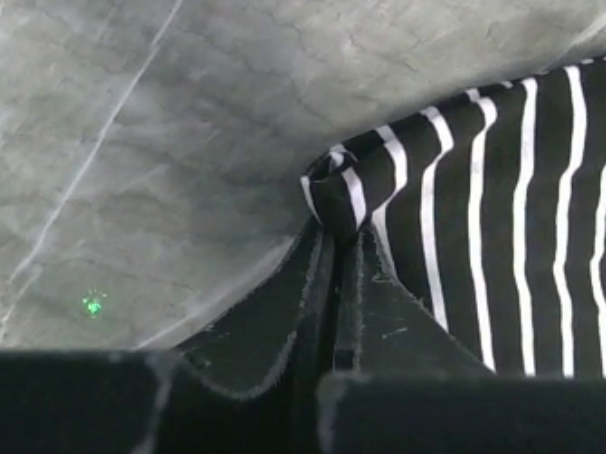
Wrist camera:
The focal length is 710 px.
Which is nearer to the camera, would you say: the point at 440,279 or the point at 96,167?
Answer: point at 96,167
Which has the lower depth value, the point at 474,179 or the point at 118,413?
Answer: point at 118,413
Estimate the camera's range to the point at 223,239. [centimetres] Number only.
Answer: 14.9
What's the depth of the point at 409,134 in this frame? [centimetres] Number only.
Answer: 14.2
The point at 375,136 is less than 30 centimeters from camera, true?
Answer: yes
